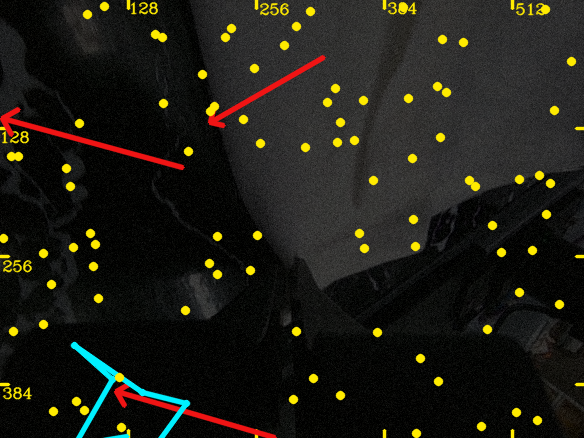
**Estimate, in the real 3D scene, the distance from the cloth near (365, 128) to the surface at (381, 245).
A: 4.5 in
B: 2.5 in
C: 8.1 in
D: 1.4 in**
B

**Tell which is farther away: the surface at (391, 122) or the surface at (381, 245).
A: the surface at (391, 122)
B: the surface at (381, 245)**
B

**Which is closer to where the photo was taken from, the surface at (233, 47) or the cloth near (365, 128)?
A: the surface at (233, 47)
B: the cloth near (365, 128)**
A

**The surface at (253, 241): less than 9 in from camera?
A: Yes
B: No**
A

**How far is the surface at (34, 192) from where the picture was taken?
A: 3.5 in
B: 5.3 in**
A

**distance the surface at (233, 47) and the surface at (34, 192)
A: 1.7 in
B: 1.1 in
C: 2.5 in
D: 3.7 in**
C

